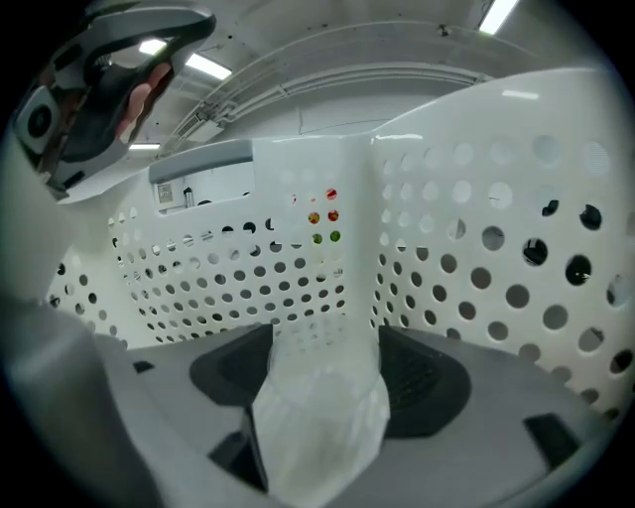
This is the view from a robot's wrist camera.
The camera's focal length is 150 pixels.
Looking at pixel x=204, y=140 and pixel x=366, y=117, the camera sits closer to pixel x=366, y=117.
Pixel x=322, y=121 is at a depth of 201 centimeters.
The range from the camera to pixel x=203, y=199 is 336 centimeters.
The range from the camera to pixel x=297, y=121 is 211 centimeters.
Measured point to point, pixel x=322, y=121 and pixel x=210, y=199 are 332 centimeters apart.
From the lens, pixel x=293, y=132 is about 220 centimeters away.
